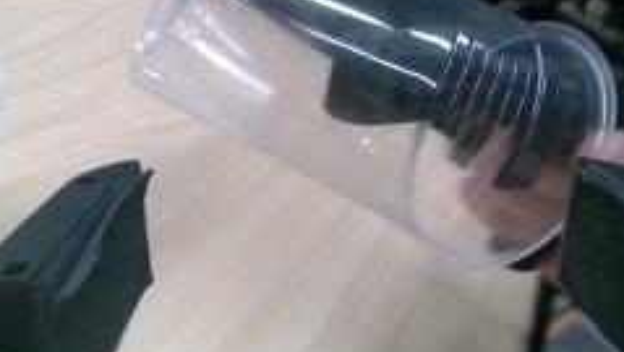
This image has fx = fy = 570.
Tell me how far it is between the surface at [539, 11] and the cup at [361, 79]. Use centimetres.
12.1
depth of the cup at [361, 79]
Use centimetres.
12.0
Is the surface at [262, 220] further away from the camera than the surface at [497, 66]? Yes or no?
Yes
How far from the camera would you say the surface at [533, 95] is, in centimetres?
13.8
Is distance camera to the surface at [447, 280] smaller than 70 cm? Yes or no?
Yes
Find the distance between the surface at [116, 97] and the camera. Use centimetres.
34.2
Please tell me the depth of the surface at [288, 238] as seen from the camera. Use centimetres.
31.8
